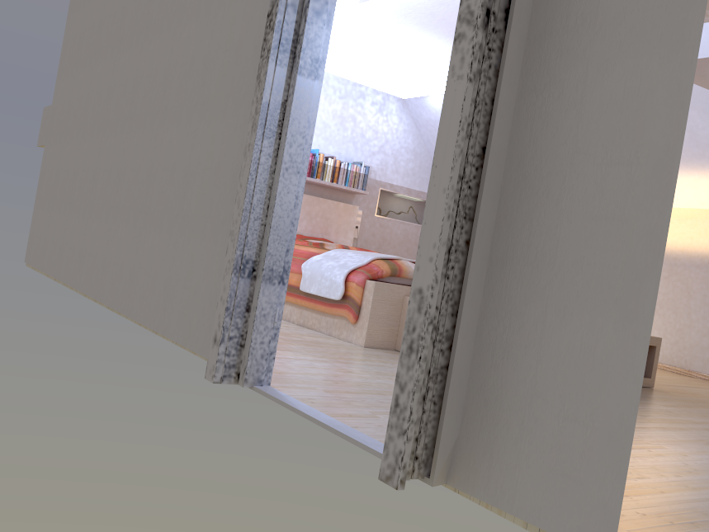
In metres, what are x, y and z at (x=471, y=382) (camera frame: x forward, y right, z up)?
(1.63, 0.26, -0.26)

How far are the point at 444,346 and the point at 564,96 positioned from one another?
0.60m

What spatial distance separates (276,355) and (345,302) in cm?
100

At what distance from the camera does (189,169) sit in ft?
10.5

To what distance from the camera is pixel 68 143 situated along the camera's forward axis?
5.14 metres

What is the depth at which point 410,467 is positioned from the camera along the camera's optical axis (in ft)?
5.28

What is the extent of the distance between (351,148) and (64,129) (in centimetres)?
291

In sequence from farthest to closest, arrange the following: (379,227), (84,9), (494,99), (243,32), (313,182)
(379,227)
(313,182)
(84,9)
(243,32)
(494,99)

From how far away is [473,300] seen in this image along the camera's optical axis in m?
1.63

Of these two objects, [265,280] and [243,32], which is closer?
[265,280]

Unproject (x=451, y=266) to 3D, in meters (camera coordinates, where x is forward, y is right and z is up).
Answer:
(1.62, 0.21, 0.00)

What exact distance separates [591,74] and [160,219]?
2387 millimetres

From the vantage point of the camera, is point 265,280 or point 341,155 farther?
point 341,155

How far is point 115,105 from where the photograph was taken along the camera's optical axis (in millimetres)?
4300

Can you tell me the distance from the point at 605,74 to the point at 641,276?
421 mm

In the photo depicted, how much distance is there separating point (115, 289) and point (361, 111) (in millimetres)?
4132

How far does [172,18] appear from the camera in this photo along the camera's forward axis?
12.0ft

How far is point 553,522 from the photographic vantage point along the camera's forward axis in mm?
1403

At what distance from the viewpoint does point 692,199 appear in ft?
18.6

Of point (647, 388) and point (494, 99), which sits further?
point (647, 388)

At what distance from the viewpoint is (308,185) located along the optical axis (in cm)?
711

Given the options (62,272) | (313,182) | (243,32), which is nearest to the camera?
(243,32)

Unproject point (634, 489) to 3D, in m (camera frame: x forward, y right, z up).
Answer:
(1.84, 0.71, -0.57)
